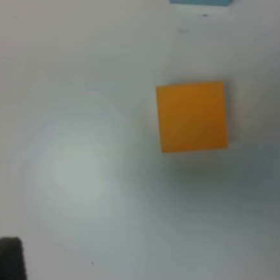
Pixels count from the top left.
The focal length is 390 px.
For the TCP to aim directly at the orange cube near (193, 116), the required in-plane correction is 33 mm right and 4 mm up.
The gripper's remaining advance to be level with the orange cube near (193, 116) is 127 mm.
